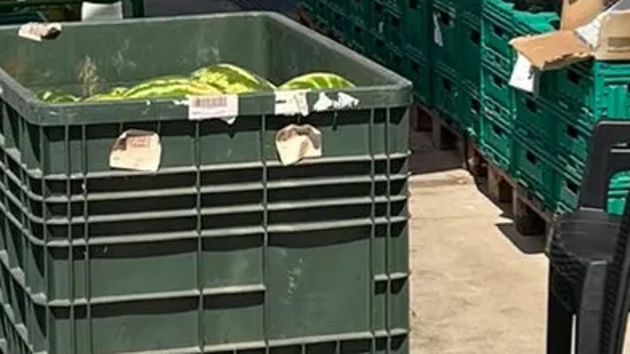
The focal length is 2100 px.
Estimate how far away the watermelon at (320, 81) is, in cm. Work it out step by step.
Endpoints: (281, 83), (352, 86)
Physical size ≈ 18.0 cm
Apparent size = √((352 - 281)² + (86 - 83)²) = 71 px
Distance from the camera = focal length × physical size / apparent size = 2100 × 18.0 / 71 = 532.4 cm
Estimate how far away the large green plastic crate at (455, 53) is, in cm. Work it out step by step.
Endpoints: (439, 0), (439, 94)
Physical size ≈ 36.0 cm
Apparent size = 94 - 0 = 94 px
Distance from the camera = focal length × physical size / apparent size = 2100 × 36.0 / 94 = 804.3 cm
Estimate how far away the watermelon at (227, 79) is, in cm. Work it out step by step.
Endpoints: (192, 81), (269, 81)
Physical size ≈ 20.5 cm
Apparent size = 269 - 192 = 77 px
Distance from the camera = focal length × physical size / apparent size = 2100 × 20.5 / 77 = 559.1 cm
